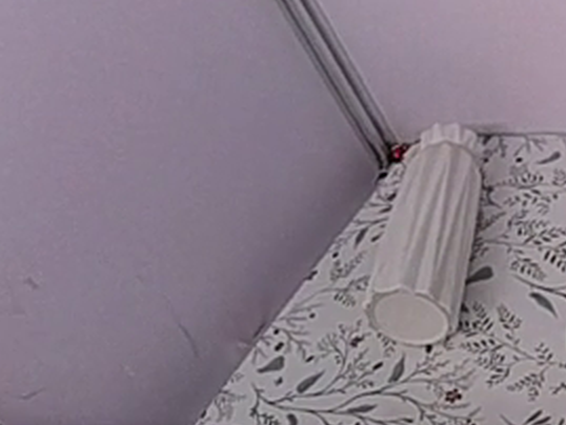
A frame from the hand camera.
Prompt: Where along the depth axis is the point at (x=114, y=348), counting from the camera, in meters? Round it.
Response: About 0.74 m.

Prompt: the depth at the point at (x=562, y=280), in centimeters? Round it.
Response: About 58 cm.

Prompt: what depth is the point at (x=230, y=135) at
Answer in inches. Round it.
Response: About 32 in.

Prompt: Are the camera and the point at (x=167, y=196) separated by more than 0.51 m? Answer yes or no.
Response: Yes.

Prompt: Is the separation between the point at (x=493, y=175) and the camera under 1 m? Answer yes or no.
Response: Yes.

